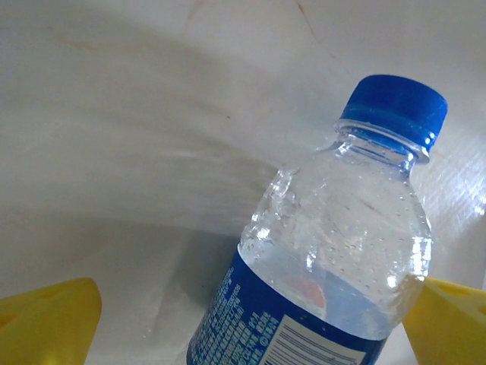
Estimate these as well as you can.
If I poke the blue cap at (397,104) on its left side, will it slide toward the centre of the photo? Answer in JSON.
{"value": "no"}
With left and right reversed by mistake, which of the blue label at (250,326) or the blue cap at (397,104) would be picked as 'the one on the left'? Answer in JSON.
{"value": "the blue cap"}
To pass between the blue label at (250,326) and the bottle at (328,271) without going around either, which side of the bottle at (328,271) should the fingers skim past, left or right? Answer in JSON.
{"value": "left"}
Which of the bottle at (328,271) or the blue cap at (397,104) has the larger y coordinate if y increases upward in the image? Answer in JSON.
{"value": "the blue cap"}
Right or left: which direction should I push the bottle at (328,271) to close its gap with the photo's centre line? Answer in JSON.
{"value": "left"}
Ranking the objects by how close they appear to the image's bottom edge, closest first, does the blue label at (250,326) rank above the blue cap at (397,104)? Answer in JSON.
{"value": "yes"}
